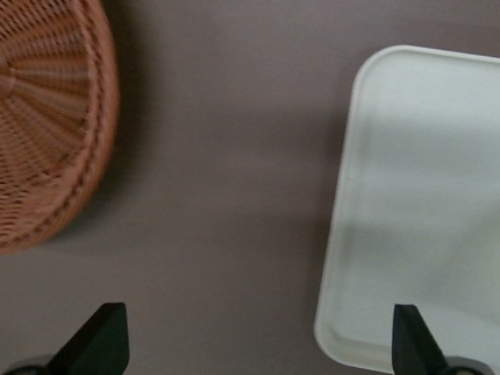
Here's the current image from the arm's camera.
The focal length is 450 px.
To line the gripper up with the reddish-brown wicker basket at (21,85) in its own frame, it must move 8 centimetres up.
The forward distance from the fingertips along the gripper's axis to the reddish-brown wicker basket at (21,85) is 21 centimetres.
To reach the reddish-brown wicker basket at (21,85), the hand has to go left.
